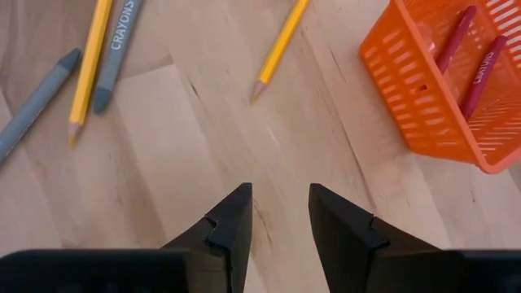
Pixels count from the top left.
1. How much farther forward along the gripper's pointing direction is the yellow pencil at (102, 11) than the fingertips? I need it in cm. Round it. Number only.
8
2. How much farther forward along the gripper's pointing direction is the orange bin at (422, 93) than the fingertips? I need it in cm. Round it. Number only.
6
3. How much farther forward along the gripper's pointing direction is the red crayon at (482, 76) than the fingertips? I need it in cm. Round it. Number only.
12
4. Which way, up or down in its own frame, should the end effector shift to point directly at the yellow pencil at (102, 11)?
up
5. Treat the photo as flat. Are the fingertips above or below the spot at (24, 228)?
Above.
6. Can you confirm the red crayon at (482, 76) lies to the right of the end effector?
Yes.
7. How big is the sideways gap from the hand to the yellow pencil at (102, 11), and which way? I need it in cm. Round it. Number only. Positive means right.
-10
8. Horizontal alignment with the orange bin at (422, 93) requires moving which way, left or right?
right
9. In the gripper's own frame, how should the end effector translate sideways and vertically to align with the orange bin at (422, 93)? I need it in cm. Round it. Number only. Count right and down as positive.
8, -3
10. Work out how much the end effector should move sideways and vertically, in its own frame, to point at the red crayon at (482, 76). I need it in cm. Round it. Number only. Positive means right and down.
16, -4
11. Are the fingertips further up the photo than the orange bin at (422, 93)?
No.
